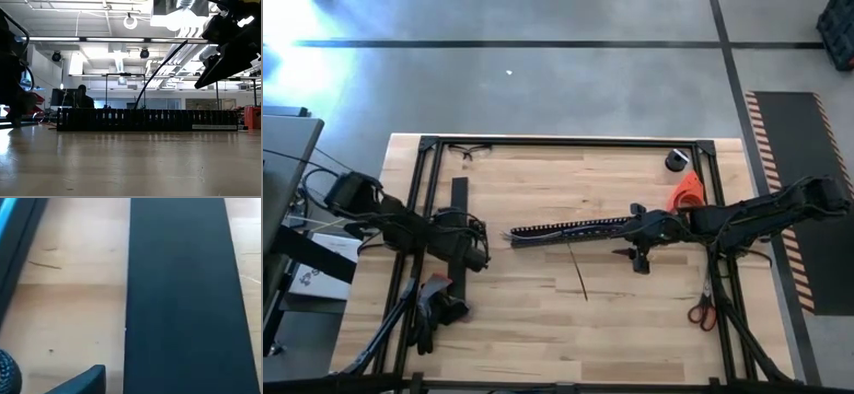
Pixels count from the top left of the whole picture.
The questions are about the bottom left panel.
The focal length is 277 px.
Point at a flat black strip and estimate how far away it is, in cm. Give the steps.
Pixel: (189, 301)
Edges: (126, 326), (247, 326)
Span in the image = 247 - 126 = 121 px
Real span ≈ 4.7 cm
Depth = focal length · real span / span in the image = 277 · 4.7 / 121 = 10.8 cm
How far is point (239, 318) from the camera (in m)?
0.11
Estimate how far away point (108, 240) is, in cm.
13.6
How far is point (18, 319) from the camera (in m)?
0.12
